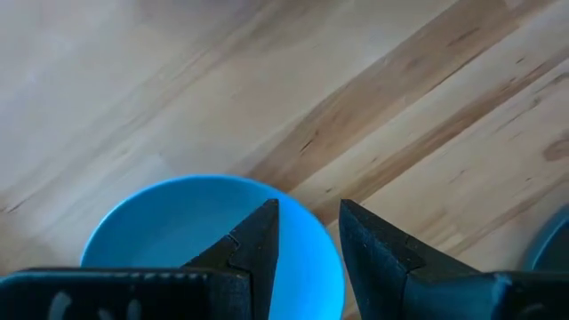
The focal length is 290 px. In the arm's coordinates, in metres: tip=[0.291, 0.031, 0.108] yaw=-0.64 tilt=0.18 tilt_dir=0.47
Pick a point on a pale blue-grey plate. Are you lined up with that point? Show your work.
Pale blue-grey plate: pixel (178, 236)
Going straight down, the gripper lands at: (287, 158)
Error right in the picture ≈ -0.087 m
Error up in the picture ≈ -0.060 m
Picture right, in the arm's axes = (cos(yaw), sin(yaw)) = (cos(-0.64), sin(-0.64)) = (0.802, -0.597)
Picture up, in the arm's axes = (-sin(yaw), cos(yaw)) = (0.597, 0.802)
Move = error right * picture right + error up * picture up = -0.087 * (0.802, -0.597) + (-0.060) * (0.597, 0.802) = (-0.106, 0.004) m
Target = tip + move = (0.291, 0.031) + (-0.106, 0.004) = (0.185, 0.035) m
Length of the move = sqrt((-0.106)^2 + 0.004^2) = 0.106 m
Lined up (within 0.02 m)? 0.106 >= 0.02, so no
